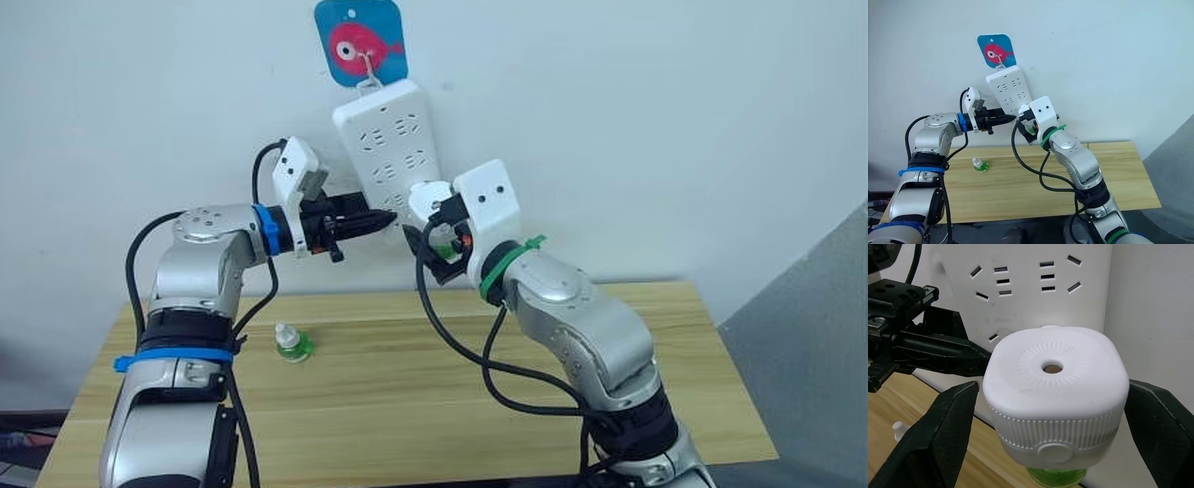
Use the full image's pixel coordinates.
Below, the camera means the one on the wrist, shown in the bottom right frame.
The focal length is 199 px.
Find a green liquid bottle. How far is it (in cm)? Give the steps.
Pixel: (1053, 479)
Opposite edges: (1032, 477), (1082, 479)
Span in pixels = √((1082 - 1032)² + (479 - 477)²) = 50 px
Physical span ≈ 2.7 cm
Depth = focal length · physical span / span in pixels = 199 · 2.7 / 50 = 10.7 cm
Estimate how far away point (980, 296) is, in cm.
11.3
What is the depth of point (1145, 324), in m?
0.136
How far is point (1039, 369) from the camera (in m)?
0.081
